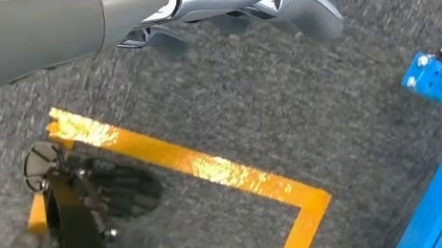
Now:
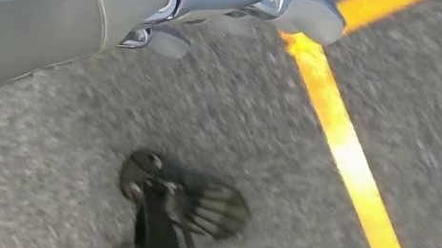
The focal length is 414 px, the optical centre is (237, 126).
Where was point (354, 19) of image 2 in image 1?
out of view
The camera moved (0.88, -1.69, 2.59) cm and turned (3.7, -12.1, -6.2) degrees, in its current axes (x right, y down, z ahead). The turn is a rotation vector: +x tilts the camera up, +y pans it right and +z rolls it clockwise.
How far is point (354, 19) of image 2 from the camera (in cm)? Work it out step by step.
In image 1: out of view, so can't triangulate
Estimated depth ≈ 32.5 cm
